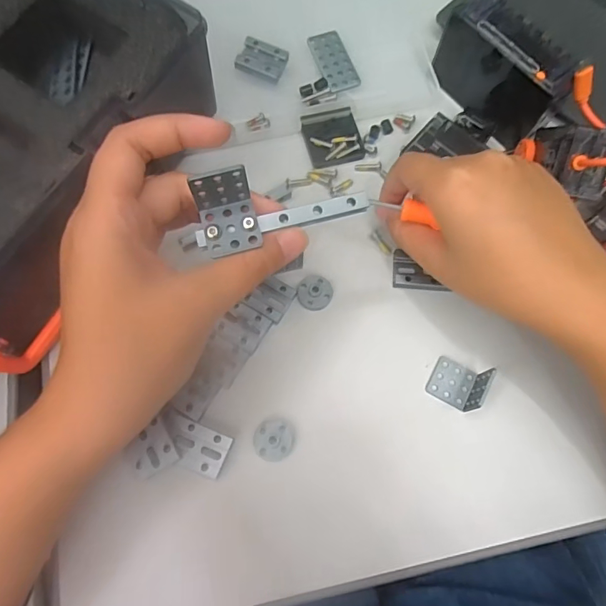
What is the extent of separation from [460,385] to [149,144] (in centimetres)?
21.2

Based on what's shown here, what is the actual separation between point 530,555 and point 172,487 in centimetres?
30.9

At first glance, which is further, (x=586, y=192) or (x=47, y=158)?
(x=586, y=192)

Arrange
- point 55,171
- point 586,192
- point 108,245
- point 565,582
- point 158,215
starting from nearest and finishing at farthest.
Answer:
point 108,245 < point 158,215 < point 55,171 < point 586,192 < point 565,582

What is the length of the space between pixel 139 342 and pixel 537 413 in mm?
227

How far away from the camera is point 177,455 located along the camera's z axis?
245 mm

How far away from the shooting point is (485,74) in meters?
0.345

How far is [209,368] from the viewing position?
26.5cm

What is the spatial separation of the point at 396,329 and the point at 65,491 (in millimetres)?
195

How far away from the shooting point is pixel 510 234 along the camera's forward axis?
214mm

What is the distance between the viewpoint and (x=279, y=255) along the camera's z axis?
0.208 metres

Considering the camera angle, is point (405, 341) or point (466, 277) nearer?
point (466, 277)

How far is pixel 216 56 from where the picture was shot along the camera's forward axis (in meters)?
0.330

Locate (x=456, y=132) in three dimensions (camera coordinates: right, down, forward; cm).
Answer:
(10.0, -11.1, 30.0)

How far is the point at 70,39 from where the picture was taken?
0.269 m

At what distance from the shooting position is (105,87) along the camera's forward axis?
0.775ft

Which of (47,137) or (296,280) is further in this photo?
(296,280)

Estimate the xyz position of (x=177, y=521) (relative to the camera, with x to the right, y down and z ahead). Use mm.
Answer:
(-69, 120, 253)

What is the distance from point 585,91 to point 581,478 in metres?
0.227

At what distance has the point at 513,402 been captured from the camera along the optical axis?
0.899ft

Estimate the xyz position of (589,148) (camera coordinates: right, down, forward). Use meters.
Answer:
(0.160, -0.086, 0.257)

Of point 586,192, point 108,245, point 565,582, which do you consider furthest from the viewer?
point 565,582

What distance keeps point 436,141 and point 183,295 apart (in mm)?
200
